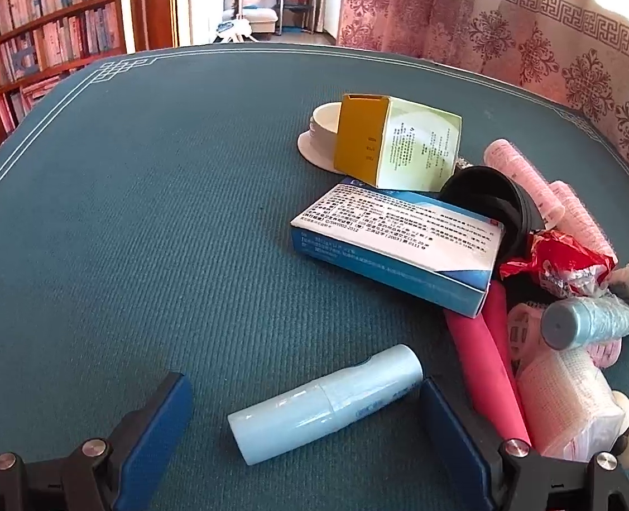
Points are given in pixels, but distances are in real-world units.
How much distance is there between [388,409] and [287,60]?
36.1 centimetres

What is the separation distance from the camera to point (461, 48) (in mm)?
555

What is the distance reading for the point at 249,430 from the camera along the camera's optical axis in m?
0.093

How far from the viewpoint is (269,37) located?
338.8cm

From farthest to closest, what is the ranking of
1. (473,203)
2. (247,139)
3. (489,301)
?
1. (247,139)
2. (473,203)
3. (489,301)

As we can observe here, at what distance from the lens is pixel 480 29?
0.529 metres

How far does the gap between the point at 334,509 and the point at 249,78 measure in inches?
13.24

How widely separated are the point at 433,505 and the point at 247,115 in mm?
267

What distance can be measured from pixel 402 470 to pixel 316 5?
4716mm

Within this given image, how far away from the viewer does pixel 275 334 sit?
134mm

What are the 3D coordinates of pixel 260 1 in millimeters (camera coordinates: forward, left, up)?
(3315, 620, 3131)

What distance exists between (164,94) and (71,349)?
0.248m

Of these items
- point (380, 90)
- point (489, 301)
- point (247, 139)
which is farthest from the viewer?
point (380, 90)

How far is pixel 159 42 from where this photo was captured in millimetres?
1202

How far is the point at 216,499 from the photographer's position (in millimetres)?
89

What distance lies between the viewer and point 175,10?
112.4cm

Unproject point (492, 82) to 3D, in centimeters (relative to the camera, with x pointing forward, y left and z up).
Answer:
(40.5, -25.8, 25.7)

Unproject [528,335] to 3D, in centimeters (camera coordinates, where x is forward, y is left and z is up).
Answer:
(12.0, -8.9, -3.1)

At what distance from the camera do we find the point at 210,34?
8.939ft

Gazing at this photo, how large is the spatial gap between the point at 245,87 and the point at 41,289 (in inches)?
9.36

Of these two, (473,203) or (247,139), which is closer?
(473,203)

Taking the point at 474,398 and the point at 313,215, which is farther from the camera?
the point at 313,215

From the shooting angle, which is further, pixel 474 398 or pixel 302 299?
pixel 302 299
